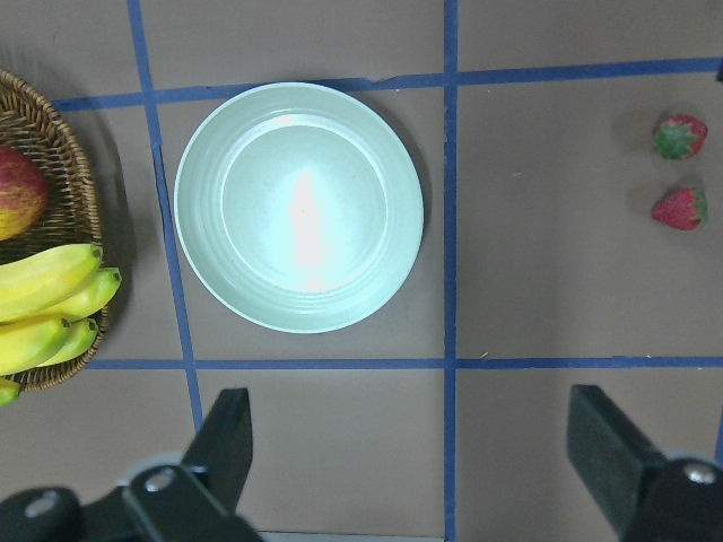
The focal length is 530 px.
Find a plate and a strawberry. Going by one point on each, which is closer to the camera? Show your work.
Plate: at (297, 194), depth ≈ 42.7 cm
Strawberry: at (679, 136), depth ≈ 37.3 cm
Depths: 37.3 < 42.7
Answer: strawberry
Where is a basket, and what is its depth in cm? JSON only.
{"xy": [34, 129], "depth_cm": 42.9}
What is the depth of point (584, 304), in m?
0.437
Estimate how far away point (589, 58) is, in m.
0.384
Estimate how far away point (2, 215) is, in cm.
38.7
